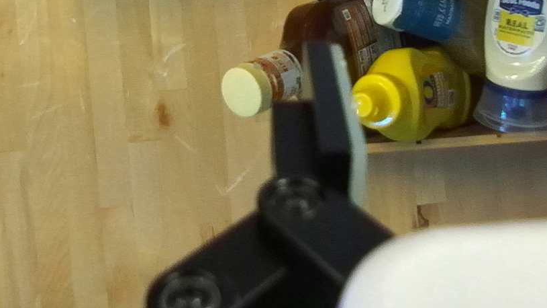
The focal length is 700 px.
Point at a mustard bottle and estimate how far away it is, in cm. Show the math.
Pixel: (411, 95)
Edge pixels: (403, 48), (421, 139)
Size in the image = sqrt((421 - 403)**2 + (139 - 48)**2) = 93 px
Actual size ~ 7.1 cm
Depth = focal length * actual size / size in the image = 700 * 7.1 / 93 = 53.4 cm
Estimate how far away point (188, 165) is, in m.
0.62
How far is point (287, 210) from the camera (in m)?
0.11
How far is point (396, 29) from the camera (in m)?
0.55
